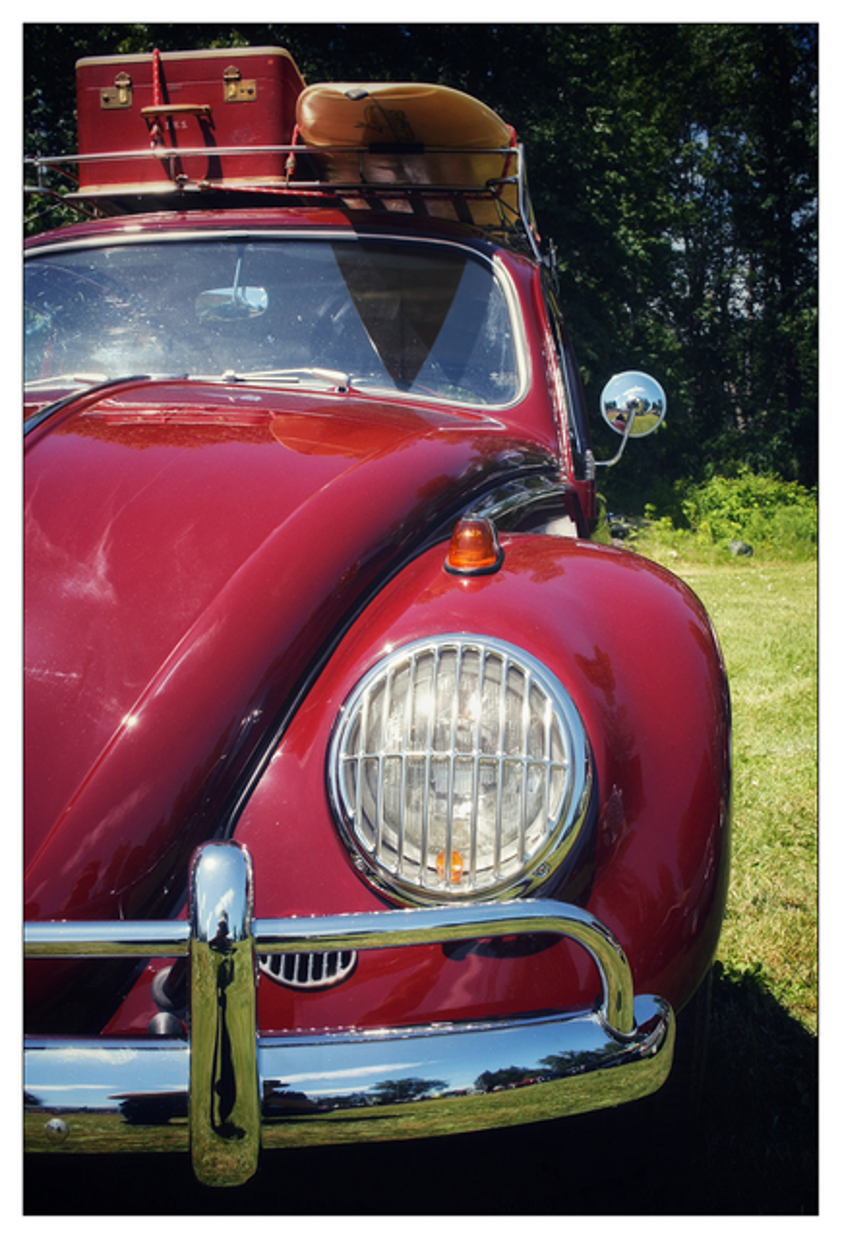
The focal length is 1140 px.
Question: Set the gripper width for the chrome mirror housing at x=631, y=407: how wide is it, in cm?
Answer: 9.1

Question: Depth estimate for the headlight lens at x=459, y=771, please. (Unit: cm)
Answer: 82.9

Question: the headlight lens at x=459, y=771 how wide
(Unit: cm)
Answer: 18.9

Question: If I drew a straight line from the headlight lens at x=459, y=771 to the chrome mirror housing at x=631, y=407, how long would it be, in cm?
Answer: 88.2

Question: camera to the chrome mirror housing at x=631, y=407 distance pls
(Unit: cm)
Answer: 156.8

